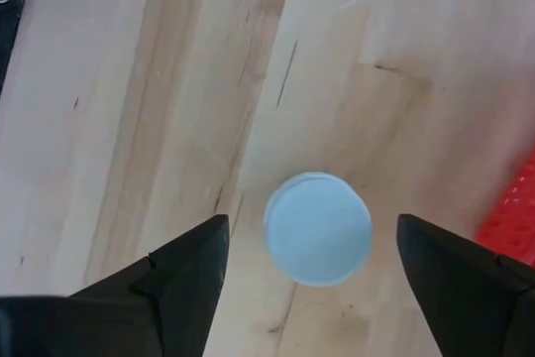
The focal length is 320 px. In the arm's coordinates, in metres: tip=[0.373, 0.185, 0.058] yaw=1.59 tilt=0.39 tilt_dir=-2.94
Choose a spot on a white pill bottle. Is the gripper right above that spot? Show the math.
White pill bottle: at (319, 228)
Going straight down, the gripper lands at: (322, 230)
Gap right in the picture: about -0.001 m
Gap up in the picture: about 0.001 m
Picture right, in the arm's axes = (cos(yaw), sin(yaw)) = (cos(1.59), sin(1.59)) = (-0.019, 1.000)
Picture up, in the arm's axes = (-sin(yaw), cos(yaw)) = (-1.000, -0.019)
Move = gap right * picture right + gap up * picture up = -0.001 * (-0.019, 1.000) + 0.001 * (-1.000, -0.019) = (-0.001, -0.001) m
New position = tip + move = (0.373, 0.185) + (-0.001, -0.001) = (0.372, 0.184) m
Length of the move = sqrt((-0.001)^2 + (-0.001)^2) = 0.001 m
Lined up (within 0.02 m)? 0.001 < 0.02, so yes
